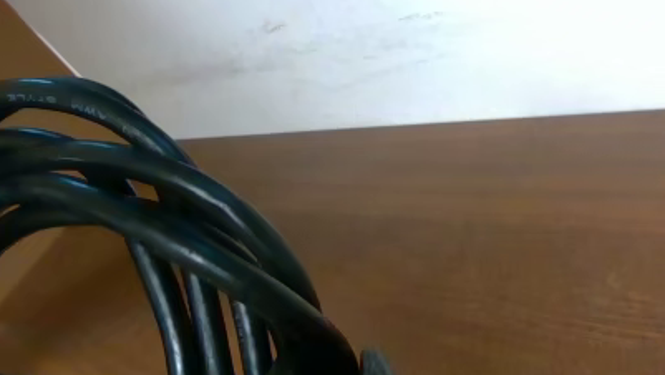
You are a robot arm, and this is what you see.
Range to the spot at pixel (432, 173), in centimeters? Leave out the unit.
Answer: 60.6
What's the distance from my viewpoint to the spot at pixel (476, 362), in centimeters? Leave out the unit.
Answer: 42.4
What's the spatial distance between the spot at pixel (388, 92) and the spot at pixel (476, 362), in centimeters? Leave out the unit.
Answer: 35.5
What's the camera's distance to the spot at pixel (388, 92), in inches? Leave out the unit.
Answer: 26.2
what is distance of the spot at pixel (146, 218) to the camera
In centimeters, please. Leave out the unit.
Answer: 9.6
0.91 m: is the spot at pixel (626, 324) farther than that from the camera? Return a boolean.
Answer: false
